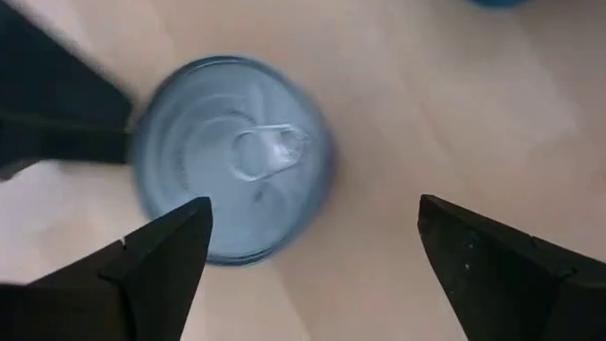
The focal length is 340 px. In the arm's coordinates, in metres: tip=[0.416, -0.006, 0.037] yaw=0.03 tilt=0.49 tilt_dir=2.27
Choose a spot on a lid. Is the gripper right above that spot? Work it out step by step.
Lid: at (233, 144)
Spot straight below the gripper: (341, 196)
Offset right in the image ≈ -0.047 m
Offset up in the image ≈ 0.024 m
Image right, in the arm's axes = (cos(yaw), sin(yaw)) = (cos(0.03), sin(0.03)) = (1.000, 0.030)
Image up, in the arm's axes = (-sin(yaw), cos(yaw)) = (-0.030, 1.000)
Move = offset right × image right + offset up × image up = -0.047 × (1.000, 0.030) + 0.024 × (-0.030, 1.000) = (-0.048, 0.023) m
Target = tip + move = (0.416, -0.006) + (-0.048, 0.023) = (0.368, 0.017) m
Length of the move = √((-0.048)² + 0.023²) = 0.053 m
Lined up (within 0.02 m)? 0.053 ≥ 0.02, so no
